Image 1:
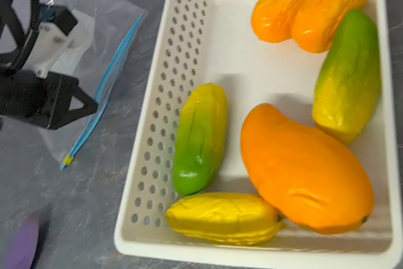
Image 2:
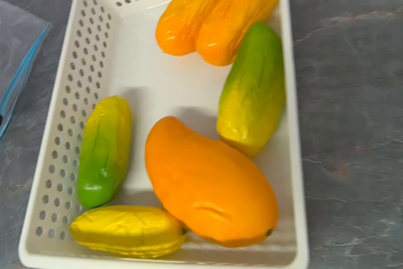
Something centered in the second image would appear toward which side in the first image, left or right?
Right.
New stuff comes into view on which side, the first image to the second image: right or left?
Right.
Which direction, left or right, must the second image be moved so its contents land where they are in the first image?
Right.
